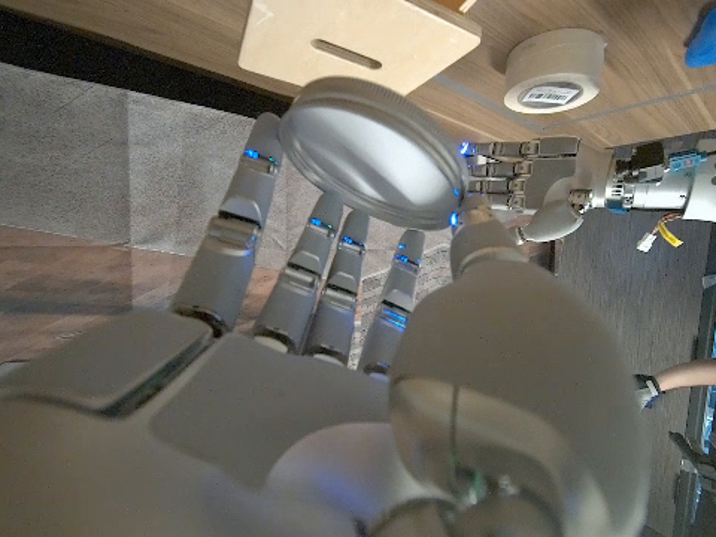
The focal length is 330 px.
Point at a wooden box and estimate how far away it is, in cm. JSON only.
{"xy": [355, 36], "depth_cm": 23.6}
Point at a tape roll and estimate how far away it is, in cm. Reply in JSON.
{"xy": [557, 67], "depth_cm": 39.4}
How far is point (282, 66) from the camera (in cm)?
28.0
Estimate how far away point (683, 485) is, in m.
1.58
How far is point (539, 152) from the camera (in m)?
0.46
